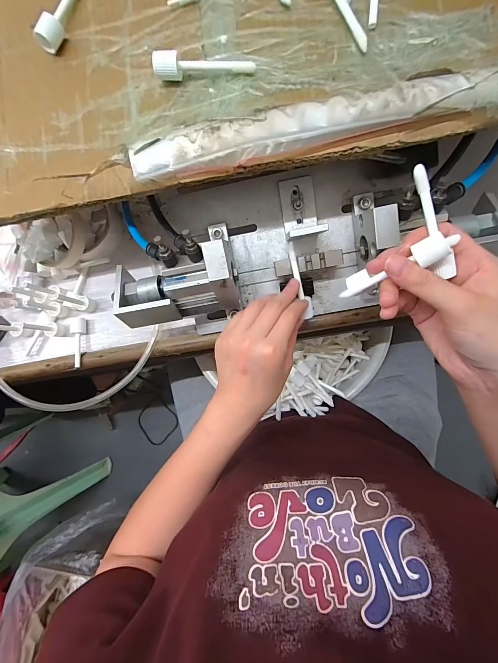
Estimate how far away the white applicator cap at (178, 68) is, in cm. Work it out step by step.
Endpoints: (152, 65), (256, 65)
Real size ~ 8.5 cm
Size in the image = 256 - 152 = 104 px
Focal length ~ 300 px
Distance = focal length * real size / size in the image = 300 * 8.5 / 104 = 24.5 cm
